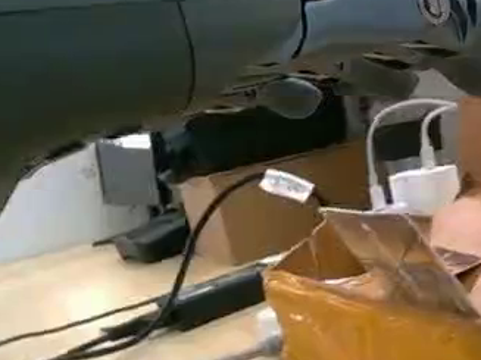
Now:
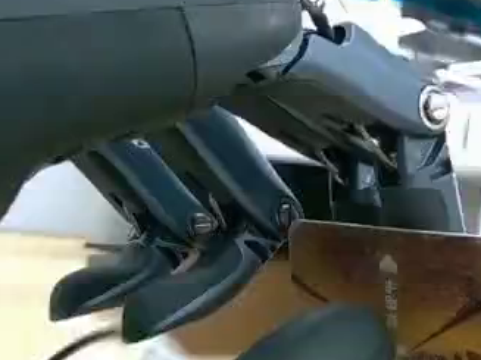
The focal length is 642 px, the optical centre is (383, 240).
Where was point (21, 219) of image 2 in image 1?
[25, 247]
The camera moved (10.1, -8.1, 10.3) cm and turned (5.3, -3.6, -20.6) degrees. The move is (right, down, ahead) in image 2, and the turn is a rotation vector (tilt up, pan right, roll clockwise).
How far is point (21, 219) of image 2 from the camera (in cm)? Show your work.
Match in image 1: (25, 247)
Lens distortion: small
With the camera's turn undone = (25, 247) rotated by (-5.3, 3.6, 20.6) degrees = (86, 189)
Parallax in x = 86 - 21 = 65 px
Pixels from centre = 86 - 383 = -297 px
Depth = (focal length * move right - pixels from centre * move ahead) / parallax = (642 * 10.1 - (-297) * 10.3) / 65 = (6484.2 - (-3059.1)) / 65 = 9543.3 / 65 = 146.8 cm
